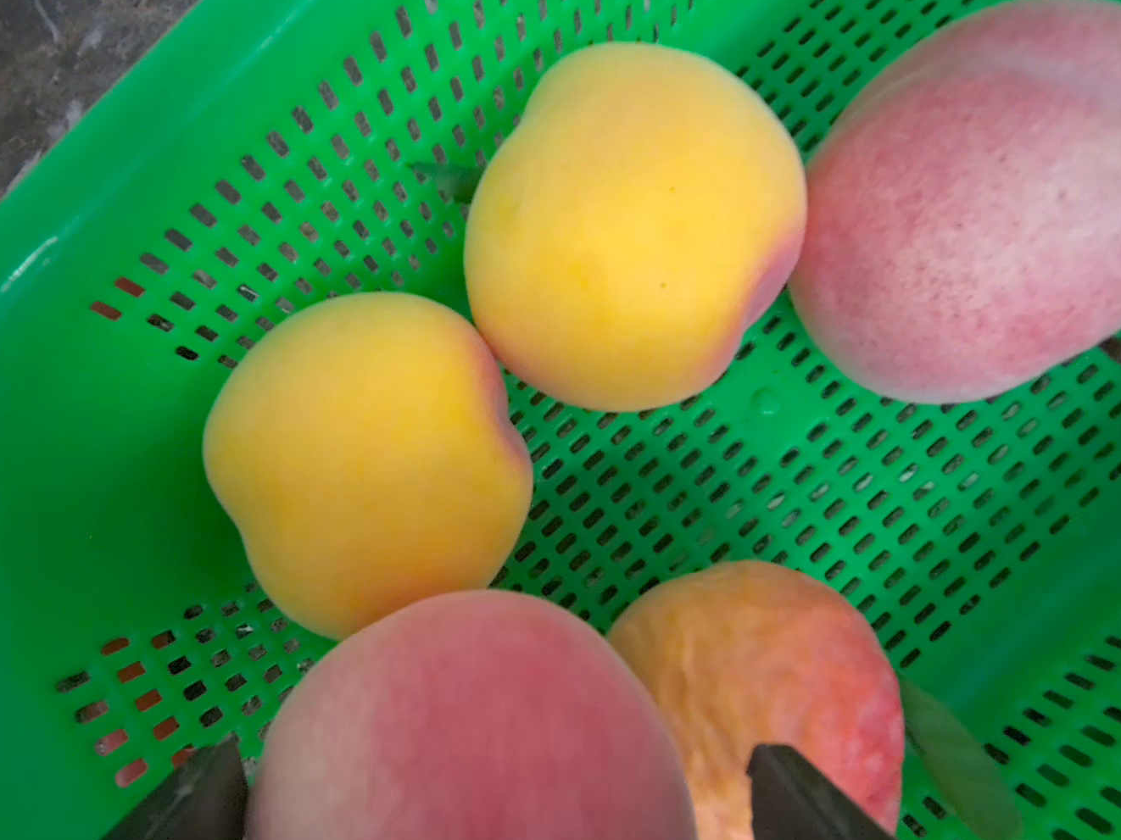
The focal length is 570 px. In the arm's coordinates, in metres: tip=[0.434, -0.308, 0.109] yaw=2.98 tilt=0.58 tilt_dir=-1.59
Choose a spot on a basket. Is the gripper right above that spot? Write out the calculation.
Basket: pixel (1062, 537)
Where the gripper would land: (494, 769)
Offset right in the picture ≈ 0.164 m
Offset up in the picture ≈ 0.032 m
Picture right, in the arm's axes = (cos(yaw), sin(yaw)) = (cos(2.98), sin(2.98)) = (-0.987, 0.161)
Picture up, in the arm's axes = (-sin(yaw), cos(yaw)) = (-0.161, -0.987)
Move = offset right * picture right + offset up * picture up = 0.164 * (-0.987, 0.161) + 0.032 * (-0.161, -0.987) = (-0.167, -0.005) m
Target = tip + move = (0.434, -0.308) + (-0.167, -0.005) = (0.267, -0.313) m
Distance to move = sqrt((-0.167)^2 + (-0.005)^2) = 0.167 m
Lined up (within 0.02 m)? 0.167 >= 0.02, so no
